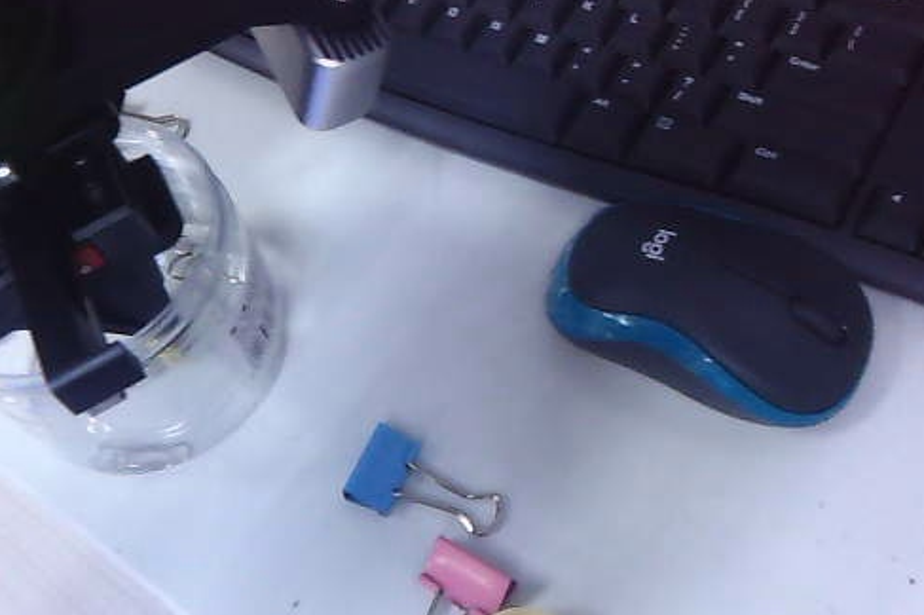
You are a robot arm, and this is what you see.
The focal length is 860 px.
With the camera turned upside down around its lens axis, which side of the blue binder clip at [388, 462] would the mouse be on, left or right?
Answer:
Left
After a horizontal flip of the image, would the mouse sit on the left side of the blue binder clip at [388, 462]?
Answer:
Yes
